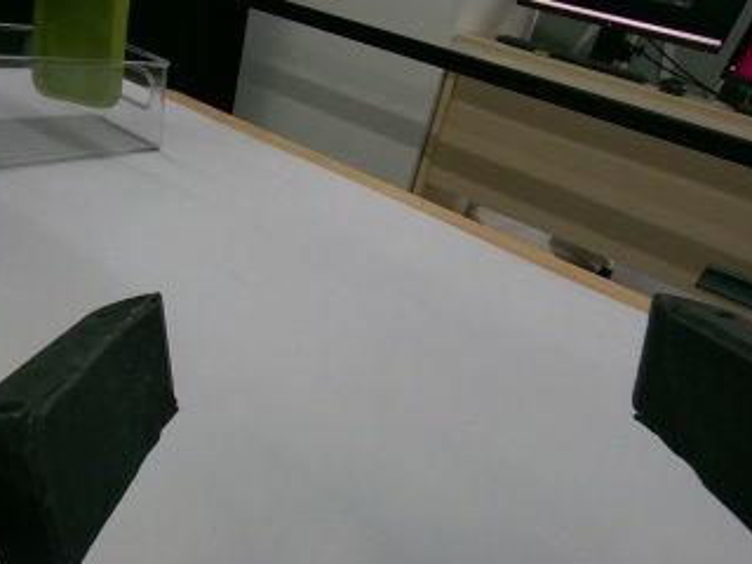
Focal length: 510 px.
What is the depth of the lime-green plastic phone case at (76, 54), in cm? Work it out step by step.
Physical size ≈ 7.4 cm
Endpoints: (34, 54), (123, 54)
Apparent size = 123 - 34 = 89 px
Distance = focal length × physical size / apparent size = 510 × 7.4 / 89 = 42.4 cm
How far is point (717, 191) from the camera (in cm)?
118.5
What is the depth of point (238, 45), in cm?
150.0
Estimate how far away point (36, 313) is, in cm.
23.1
